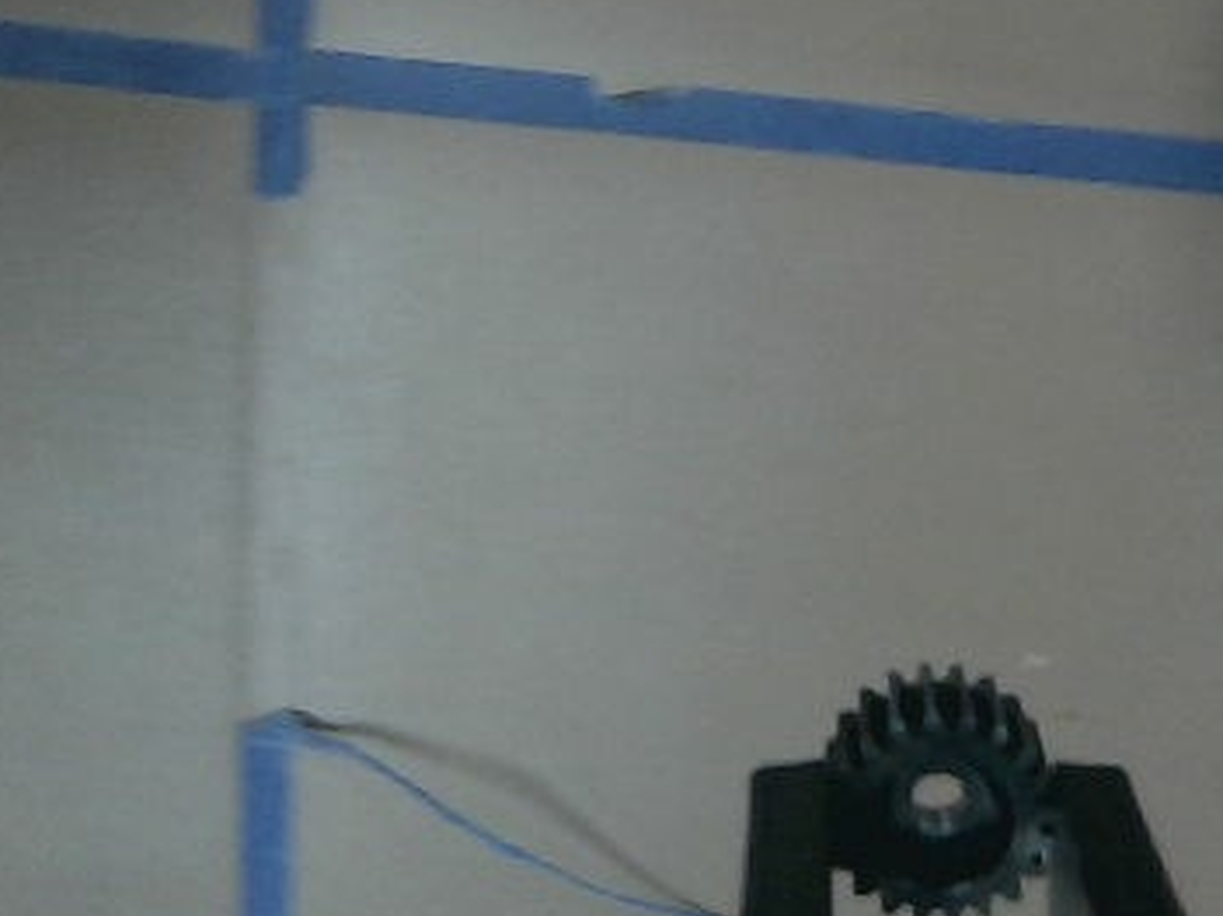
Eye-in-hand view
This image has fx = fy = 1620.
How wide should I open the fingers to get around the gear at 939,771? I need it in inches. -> 0.8 inches
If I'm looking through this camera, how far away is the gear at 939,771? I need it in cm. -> 15.4 centimeters
